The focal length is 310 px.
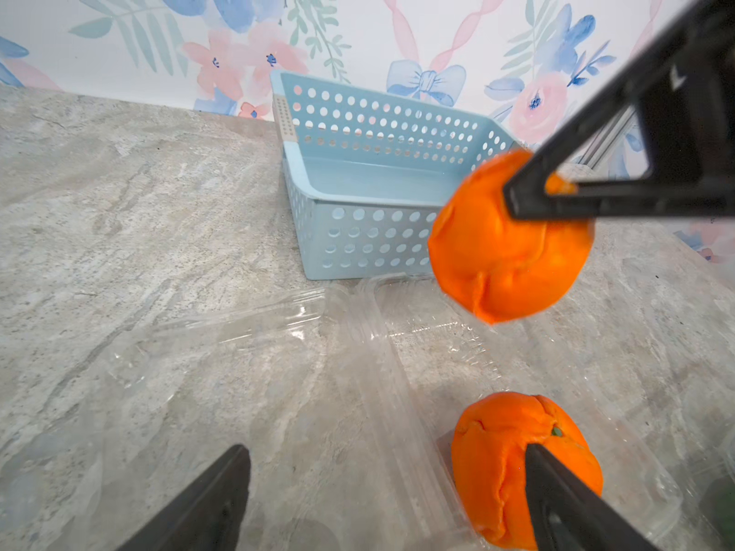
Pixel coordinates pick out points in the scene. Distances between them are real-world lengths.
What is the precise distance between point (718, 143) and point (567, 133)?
0.037m

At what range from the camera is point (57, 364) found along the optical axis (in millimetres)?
184

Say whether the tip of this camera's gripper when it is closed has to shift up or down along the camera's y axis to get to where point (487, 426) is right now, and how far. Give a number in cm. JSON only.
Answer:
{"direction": "down", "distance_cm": 2.0}

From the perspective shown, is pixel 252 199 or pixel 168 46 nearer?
pixel 252 199

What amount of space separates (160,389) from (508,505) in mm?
191

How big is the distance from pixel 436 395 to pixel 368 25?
0.450 meters

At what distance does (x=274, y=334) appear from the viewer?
22.4 cm

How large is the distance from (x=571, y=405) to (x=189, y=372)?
28.5 cm

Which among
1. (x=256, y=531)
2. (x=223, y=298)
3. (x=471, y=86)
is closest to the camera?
(x=256, y=531)

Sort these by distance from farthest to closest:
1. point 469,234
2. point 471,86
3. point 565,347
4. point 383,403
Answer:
1. point 471,86
2. point 565,347
3. point 383,403
4. point 469,234

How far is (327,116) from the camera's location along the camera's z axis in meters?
0.364

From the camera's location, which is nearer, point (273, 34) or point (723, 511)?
point (723, 511)

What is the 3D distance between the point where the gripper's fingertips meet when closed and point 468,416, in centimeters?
8.9

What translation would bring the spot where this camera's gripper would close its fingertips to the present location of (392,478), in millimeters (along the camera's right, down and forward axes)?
(8, 60, 85)

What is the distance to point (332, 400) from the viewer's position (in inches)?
7.95

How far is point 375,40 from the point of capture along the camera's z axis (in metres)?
0.439

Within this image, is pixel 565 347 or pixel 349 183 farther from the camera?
pixel 349 183

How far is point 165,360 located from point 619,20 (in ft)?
2.721

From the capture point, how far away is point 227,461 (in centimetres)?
8.6

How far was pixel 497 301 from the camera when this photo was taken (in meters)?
0.124

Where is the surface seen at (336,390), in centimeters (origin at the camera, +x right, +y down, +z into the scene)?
(-2.0, 7.2, 20.7)

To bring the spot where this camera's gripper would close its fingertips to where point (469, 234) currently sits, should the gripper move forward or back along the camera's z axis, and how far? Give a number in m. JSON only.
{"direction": "forward", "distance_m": 0.026}

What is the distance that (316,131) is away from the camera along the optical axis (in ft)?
1.219

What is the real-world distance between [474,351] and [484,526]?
0.130 metres

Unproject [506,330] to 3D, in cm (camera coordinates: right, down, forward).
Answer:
(13.1, 4.8, 28.0)

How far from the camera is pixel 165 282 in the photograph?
23.3cm

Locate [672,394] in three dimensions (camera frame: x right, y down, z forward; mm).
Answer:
(299, 109, 279)
